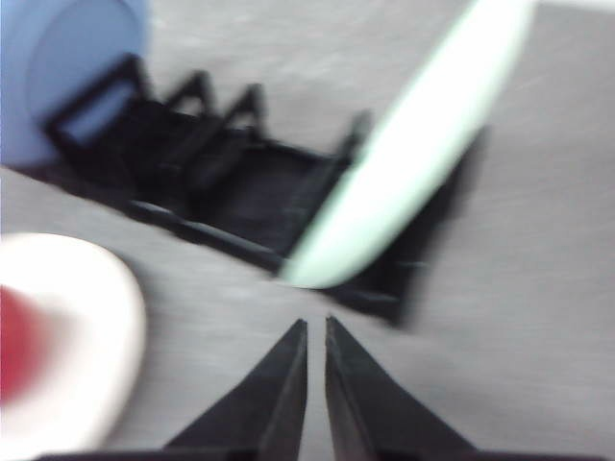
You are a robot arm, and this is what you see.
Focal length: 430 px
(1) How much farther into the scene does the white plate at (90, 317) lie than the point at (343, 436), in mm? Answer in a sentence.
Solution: It's 213 mm deeper.
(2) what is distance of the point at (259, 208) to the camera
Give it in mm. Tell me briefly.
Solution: Looks like 352 mm.
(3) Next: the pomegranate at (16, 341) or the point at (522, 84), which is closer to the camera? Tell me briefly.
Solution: Should be the pomegranate at (16, 341).
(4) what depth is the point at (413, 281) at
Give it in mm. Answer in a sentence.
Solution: The point at (413, 281) sits about 237 mm away.
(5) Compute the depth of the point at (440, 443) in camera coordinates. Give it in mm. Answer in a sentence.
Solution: The point at (440, 443) sits about 69 mm away.
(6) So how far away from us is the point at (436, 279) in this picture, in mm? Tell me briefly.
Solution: Around 306 mm.
